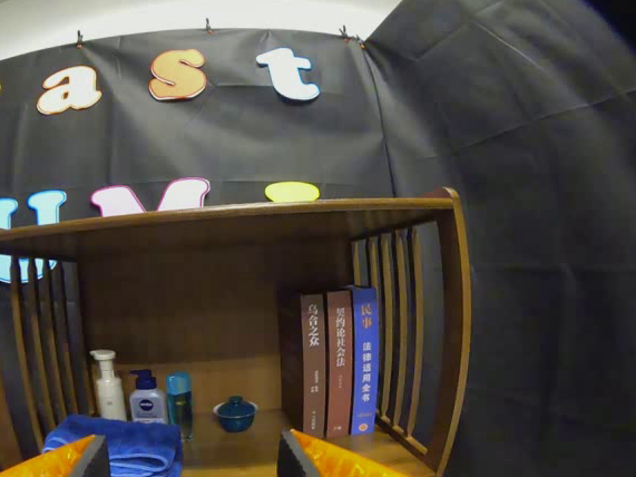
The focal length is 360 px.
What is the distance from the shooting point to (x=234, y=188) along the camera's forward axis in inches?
40.87

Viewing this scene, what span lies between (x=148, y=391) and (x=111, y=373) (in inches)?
2.70

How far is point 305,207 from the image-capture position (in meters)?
0.35

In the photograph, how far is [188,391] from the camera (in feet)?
1.57

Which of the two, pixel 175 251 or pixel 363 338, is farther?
pixel 175 251

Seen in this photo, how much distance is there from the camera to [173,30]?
114.8 centimetres

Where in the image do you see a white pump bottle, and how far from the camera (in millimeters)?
(107,386), 444 millimeters

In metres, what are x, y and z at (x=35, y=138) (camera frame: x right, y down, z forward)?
(-0.853, -0.416, 0.874)

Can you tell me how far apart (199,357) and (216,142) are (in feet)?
2.46

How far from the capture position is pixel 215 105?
109.4 centimetres

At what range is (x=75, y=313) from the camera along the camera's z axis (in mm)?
533

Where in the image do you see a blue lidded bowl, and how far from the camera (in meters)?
(235,414), 0.512 meters

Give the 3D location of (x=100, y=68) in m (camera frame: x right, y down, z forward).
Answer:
(-0.687, -0.740, 1.007)

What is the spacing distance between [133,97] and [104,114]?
11.7 cm

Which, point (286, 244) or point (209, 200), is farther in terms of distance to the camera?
point (209, 200)

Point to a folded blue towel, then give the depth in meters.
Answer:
[128, 456], 0.314 meters

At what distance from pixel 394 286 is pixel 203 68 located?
1.07 meters

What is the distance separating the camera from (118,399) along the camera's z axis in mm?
449

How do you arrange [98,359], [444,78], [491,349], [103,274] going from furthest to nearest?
1. [444,78]
2. [491,349]
3. [103,274]
4. [98,359]

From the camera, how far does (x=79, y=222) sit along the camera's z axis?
0.958 feet
